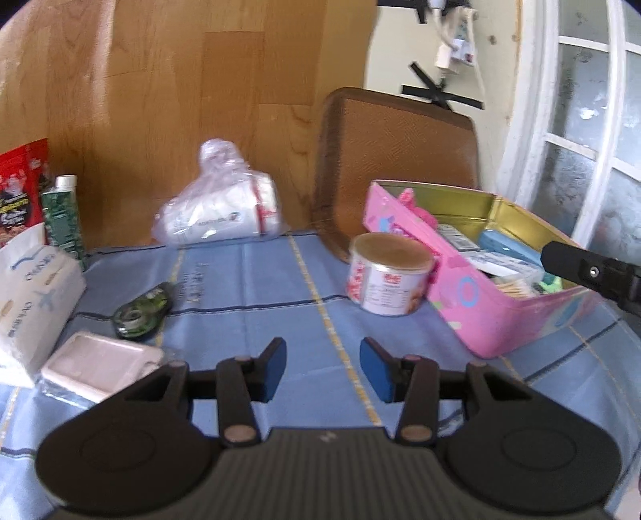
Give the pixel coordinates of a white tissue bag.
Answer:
(32,296)

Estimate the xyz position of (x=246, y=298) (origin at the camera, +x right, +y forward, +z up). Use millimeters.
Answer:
(-81, 291, -24)

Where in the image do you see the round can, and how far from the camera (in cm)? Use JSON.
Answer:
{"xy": [389, 276], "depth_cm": 26.7}

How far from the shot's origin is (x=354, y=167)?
0.453 m

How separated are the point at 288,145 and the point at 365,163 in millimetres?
126

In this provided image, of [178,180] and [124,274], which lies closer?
[124,274]

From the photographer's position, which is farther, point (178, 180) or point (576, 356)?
point (178, 180)

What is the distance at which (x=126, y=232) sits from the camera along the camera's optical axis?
40.3cm

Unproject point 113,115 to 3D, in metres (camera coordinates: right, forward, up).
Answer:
(-0.315, 0.305, 0.235)

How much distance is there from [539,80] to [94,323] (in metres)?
0.934

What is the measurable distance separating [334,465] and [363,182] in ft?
1.513

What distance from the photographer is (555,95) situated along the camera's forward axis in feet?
1.486

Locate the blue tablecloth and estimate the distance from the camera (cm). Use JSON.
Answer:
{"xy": [248, 288], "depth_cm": 30.8}

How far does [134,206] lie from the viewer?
39.2 cm

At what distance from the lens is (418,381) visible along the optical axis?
0.283 ft

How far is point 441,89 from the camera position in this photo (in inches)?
18.28

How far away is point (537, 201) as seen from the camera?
1.944ft

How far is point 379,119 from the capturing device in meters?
0.436

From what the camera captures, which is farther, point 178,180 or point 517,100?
point 517,100

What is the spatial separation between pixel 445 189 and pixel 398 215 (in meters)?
0.193

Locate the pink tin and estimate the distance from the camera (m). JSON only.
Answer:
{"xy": [493, 320], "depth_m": 0.226}
